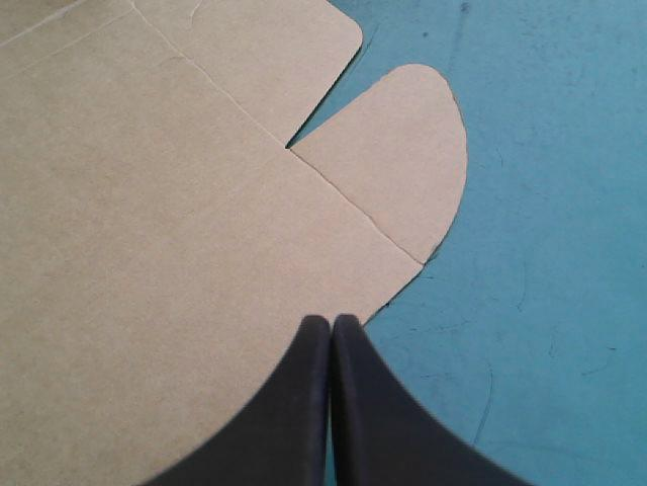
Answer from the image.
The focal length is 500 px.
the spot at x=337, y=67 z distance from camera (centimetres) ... 30.7
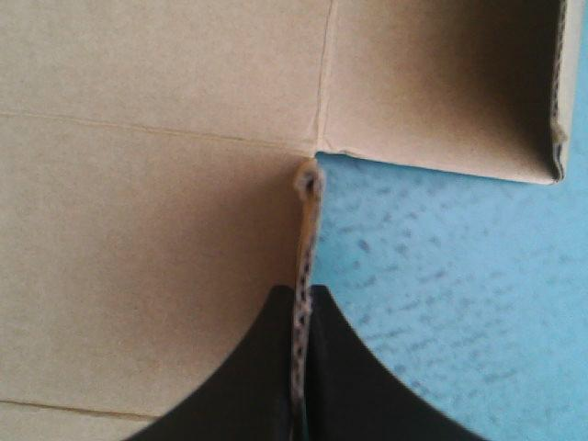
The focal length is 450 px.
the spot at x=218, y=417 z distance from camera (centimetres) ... 6.4
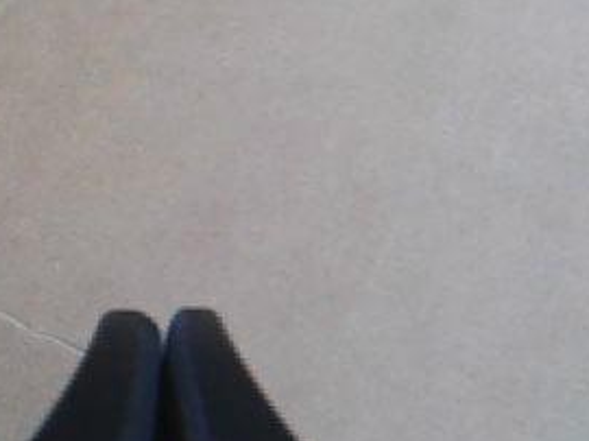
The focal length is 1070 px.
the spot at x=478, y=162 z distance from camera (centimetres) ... 28.3
